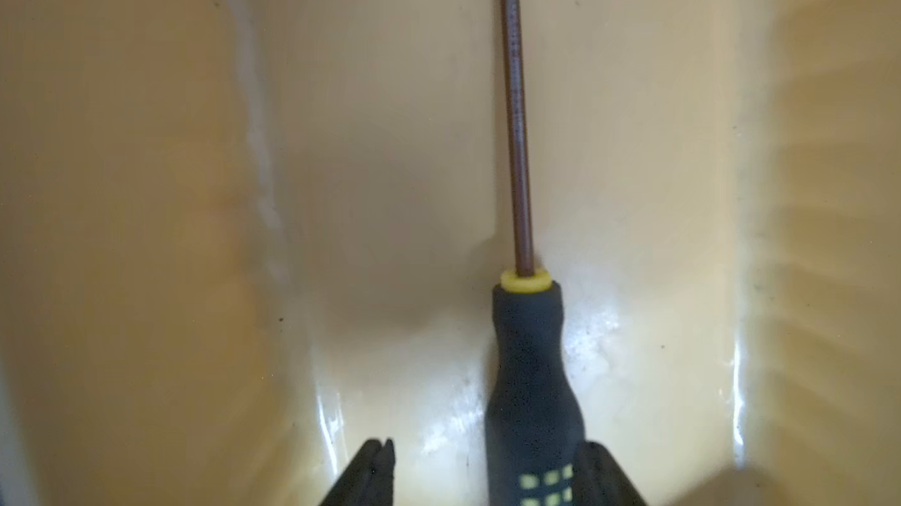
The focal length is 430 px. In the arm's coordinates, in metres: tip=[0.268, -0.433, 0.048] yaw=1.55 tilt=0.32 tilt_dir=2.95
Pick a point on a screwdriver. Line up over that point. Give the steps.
Screwdriver: at (535, 419)
Where the gripper would land: (478, 392)
Gap right in the picture ≈ 0.016 m
Gap up in the picture ≈ -0.004 m
Picture right, in the arm's axes = (cos(yaw), sin(yaw)) = (cos(1.55), sin(1.55)) = (0.021, 1.000)
Picture up, in the arm's axes = (-sin(yaw), cos(yaw)) = (-1.000, 0.021)
Move = gap right * picture right + gap up * picture up = 0.016 * (0.021, 1.000) + (-0.004) * (-1.000, 0.021) = (0.004, 0.016) m
Target = tip + move = (0.268, -0.433) + (0.004, 0.016) = (0.272, -0.417) m
Distance to move = sqrt(0.004^2 + 0.016^2) = 0.016 m
Lined up to begin with (within 0.02 m)? 0.016 < 0.02, so yes
